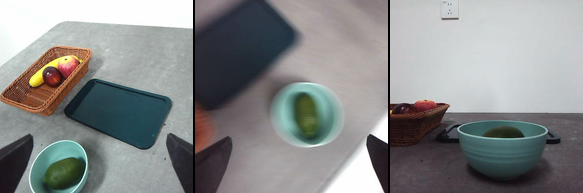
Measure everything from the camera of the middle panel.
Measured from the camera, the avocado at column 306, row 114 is 35cm away.
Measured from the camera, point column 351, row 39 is 45cm away.
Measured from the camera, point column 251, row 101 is 39cm away.
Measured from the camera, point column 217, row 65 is 40cm away.
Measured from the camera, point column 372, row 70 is 43cm away.
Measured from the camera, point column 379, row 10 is 47cm away.
